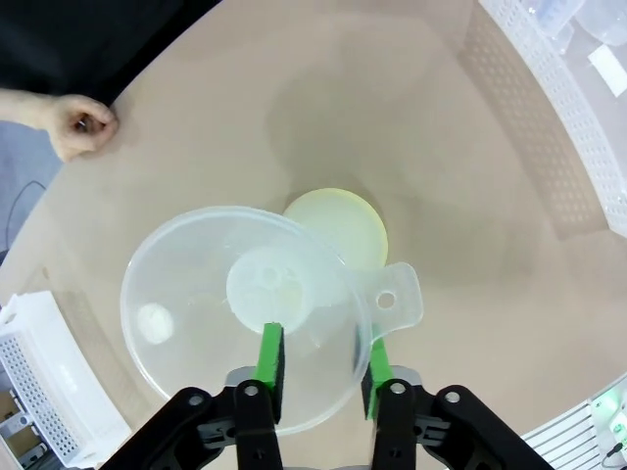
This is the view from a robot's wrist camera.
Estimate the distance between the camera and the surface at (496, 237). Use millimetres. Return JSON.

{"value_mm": 293}

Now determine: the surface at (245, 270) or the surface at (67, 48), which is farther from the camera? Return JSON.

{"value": "surface at (67, 48)"}

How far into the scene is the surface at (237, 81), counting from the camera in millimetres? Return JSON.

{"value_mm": 330}

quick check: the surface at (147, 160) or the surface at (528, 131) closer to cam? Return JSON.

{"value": "surface at (528, 131)"}

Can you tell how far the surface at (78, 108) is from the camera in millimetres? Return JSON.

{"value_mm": 333}

